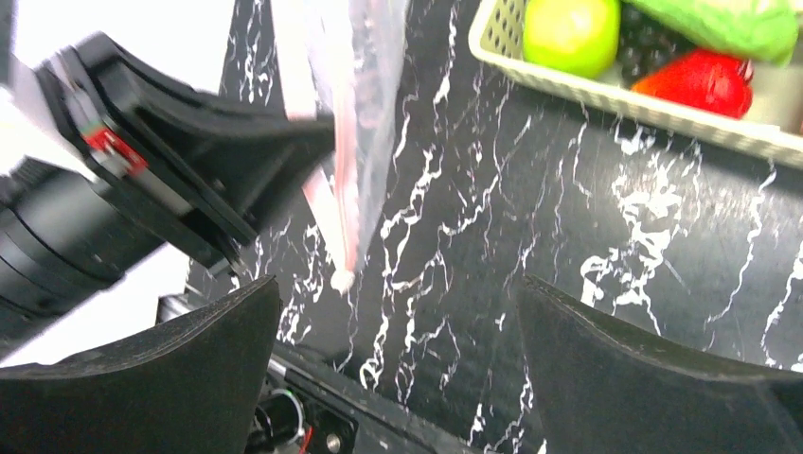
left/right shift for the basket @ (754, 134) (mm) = right: 210
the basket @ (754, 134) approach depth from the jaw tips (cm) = 11
